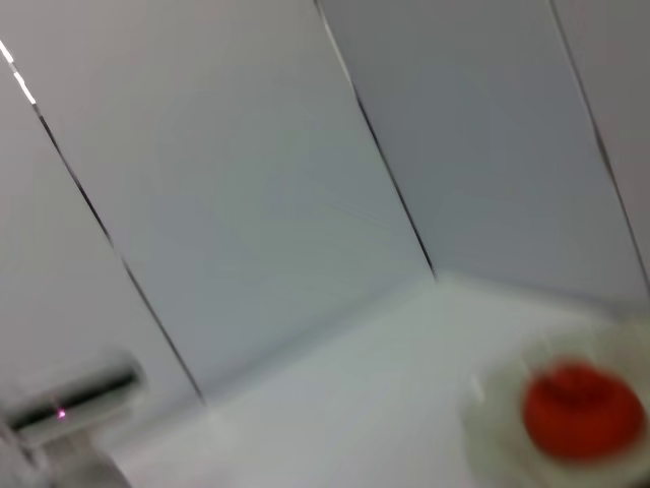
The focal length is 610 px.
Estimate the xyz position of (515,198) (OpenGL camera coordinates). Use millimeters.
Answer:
(211, 54, -710)

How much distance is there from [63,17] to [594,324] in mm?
746

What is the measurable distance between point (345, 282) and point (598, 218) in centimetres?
41.8

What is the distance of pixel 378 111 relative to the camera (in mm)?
881

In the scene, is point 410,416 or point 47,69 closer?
point 410,416

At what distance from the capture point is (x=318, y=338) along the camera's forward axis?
0.94 meters

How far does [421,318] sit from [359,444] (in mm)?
280

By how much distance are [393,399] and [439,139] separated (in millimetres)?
327

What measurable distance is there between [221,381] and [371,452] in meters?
0.35

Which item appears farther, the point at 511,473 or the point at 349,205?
the point at 349,205

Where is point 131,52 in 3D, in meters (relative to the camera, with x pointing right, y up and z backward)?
(-0.266, 0.256, -0.823)

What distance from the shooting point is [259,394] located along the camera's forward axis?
2.841 feet

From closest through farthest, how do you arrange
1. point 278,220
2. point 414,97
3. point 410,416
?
point 410,416 < point 414,97 < point 278,220

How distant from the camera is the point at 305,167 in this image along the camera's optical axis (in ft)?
2.97

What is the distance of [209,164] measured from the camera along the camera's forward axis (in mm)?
862

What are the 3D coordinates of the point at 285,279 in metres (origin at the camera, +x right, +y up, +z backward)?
(-0.068, -0.050, -0.913)

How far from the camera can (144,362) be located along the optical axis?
0.86 m

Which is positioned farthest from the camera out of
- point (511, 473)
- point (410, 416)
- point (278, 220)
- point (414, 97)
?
point (278, 220)

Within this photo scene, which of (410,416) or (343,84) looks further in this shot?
(343,84)

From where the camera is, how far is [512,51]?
0.60 metres

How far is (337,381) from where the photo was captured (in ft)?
2.63

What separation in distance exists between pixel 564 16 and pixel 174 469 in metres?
0.65

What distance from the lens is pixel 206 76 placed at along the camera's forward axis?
0.85 metres
